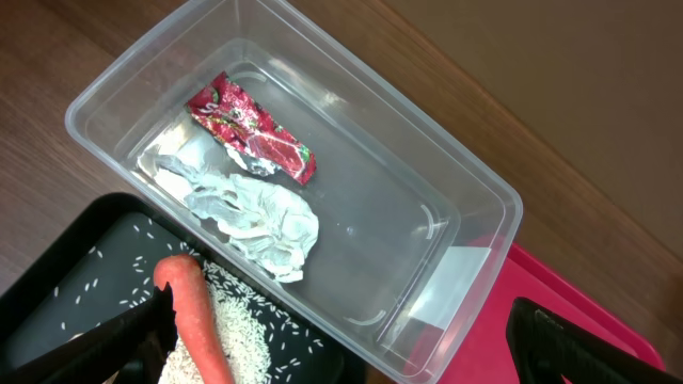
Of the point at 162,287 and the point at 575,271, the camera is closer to the point at 162,287.
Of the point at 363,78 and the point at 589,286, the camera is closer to the point at 363,78.
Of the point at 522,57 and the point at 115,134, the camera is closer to the point at 115,134.
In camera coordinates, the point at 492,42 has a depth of 40.8cm.
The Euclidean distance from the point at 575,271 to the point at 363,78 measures 35.6cm.
